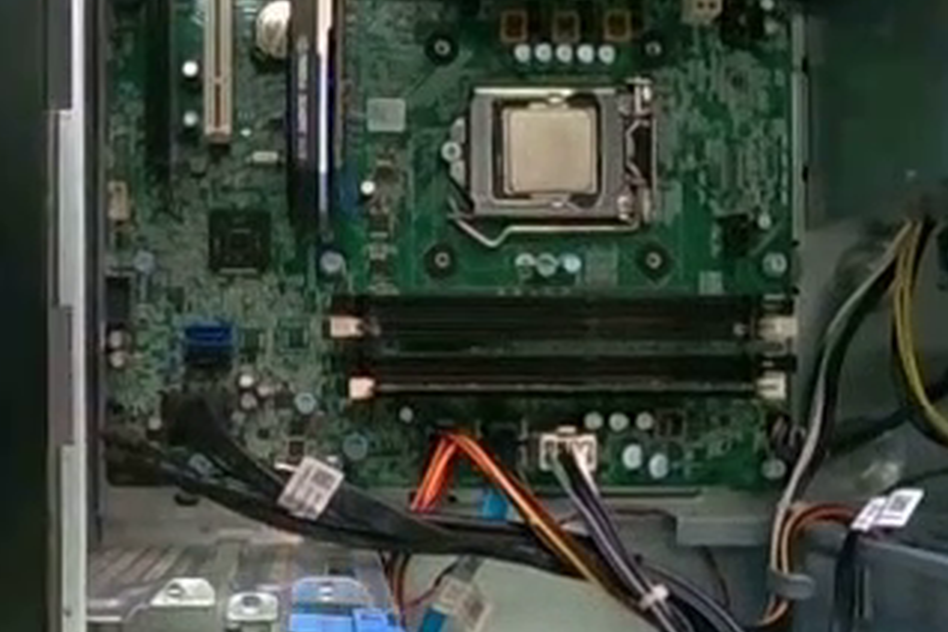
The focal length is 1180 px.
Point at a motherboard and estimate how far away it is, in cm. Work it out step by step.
Location: (445, 93)
Edges: (106, 140), (794, 148)
Apparent span = √((794 − 106)² + (148 − 140)²) = 688 px
Actual span ≈ 24.4 cm
Depth = focal length × actual span ÷ apparent span = 1180 × 24.4 ÷ 688 = 41.8 cm
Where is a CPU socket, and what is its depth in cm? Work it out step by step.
Location: (558, 153)
Edges: (469, 156), (651, 156)
Apparent span = 651 − 469 = 182 px
Actual span ≈ 6.4 cm
Depth = focal length × actual span ÷ apparent span = 1180 × 6.4 ÷ 182 = 41.5 cm
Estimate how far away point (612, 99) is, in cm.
41.0
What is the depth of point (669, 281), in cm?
41.7
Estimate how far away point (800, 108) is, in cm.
42.2
